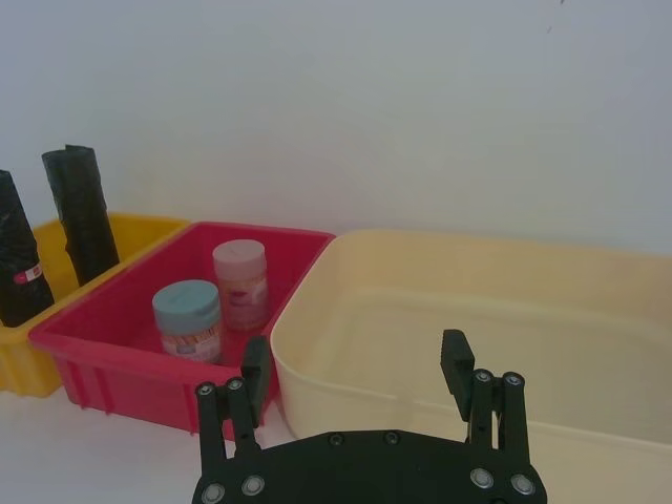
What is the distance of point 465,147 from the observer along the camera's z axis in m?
0.468

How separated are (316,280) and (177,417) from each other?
15.9cm

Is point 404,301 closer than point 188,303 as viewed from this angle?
No

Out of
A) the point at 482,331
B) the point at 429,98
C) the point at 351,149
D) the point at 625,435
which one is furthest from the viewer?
the point at 351,149

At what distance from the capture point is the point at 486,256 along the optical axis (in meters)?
0.445

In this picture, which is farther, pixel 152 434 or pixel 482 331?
pixel 482 331

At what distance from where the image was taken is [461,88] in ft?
1.460

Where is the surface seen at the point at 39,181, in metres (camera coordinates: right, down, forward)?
(-0.452, -0.107, 0.624)

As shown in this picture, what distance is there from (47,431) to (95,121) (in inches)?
16.31

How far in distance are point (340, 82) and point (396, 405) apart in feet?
1.212

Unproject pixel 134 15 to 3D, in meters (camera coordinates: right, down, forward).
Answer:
(-0.241, -0.282, 0.490)

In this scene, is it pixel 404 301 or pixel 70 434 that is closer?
pixel 70 434

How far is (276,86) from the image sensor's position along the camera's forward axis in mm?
487

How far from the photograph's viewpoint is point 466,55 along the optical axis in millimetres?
431

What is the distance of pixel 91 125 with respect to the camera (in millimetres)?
562

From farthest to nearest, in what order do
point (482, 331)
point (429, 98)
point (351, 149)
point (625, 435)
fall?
1. point (351, 149)
2. point (429, 98)
3. point (482, 331)
4. point (625, 435)

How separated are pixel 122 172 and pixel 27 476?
41.4 centimetres

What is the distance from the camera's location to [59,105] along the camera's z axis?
560 mm

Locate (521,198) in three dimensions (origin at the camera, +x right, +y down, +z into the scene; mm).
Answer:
(214, -60, 477)

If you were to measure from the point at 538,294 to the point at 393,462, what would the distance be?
39.6cm

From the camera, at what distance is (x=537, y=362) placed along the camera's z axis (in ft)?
1.236

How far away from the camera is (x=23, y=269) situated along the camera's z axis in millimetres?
353
